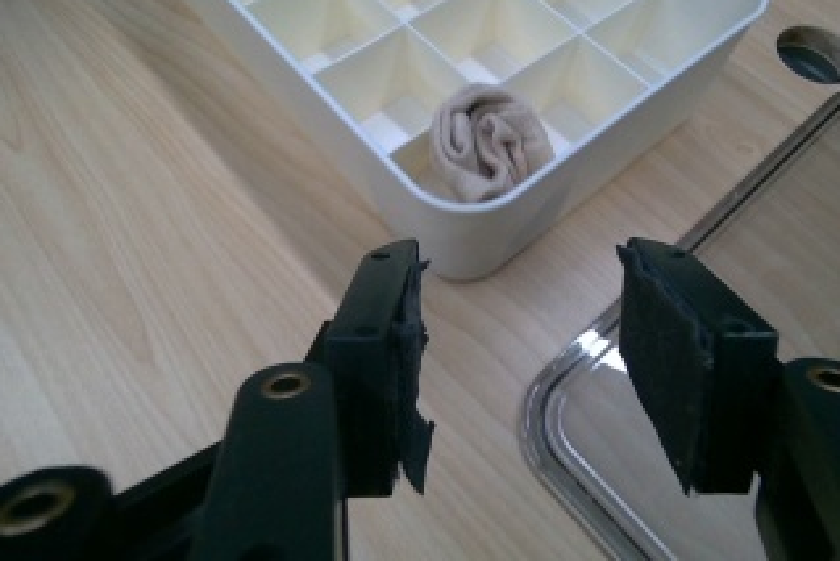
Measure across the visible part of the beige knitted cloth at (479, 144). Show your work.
True span ≈ 5.0 cm
Endpoints: (440, 173), (530, 107)
Span in pixels = √((530 − 440)² + (173 − 107)²) = 112 px
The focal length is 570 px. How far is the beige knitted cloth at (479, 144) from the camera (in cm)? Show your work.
Depth = focal length × true span / span in pixels = 570 × 5.0 / 112 = 25.4 cm
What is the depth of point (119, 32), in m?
0.33
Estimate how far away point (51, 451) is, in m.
0.22
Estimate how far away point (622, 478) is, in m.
0.23
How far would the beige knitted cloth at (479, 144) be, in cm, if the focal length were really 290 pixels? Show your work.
Depth = focal length × true span / span in pixels = 290 × 5.0 / 112 = 12.9 cm
